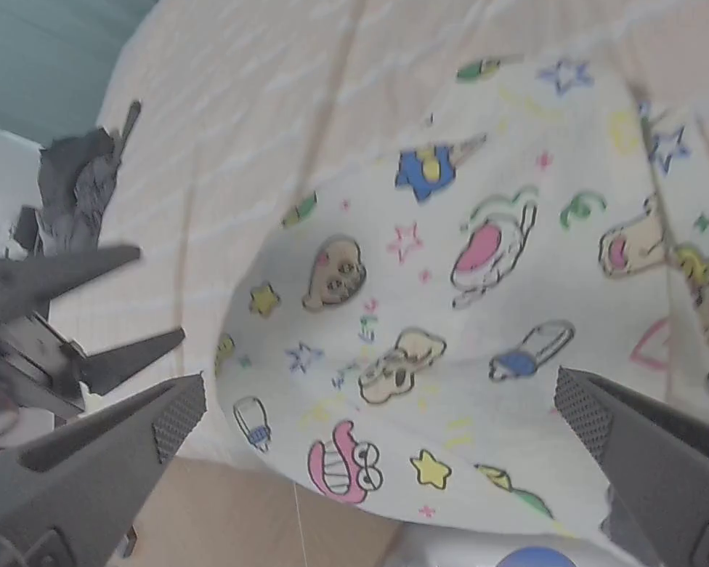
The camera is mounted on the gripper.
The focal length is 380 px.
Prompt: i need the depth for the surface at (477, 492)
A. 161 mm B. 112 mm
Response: A

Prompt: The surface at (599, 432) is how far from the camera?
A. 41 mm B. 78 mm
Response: B

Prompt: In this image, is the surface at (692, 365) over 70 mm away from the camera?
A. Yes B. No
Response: A

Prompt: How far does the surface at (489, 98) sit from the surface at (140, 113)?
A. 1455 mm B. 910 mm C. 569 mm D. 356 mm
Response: B

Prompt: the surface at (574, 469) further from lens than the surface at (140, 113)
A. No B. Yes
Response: A

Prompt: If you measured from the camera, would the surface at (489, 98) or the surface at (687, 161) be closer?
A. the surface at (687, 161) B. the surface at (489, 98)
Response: A

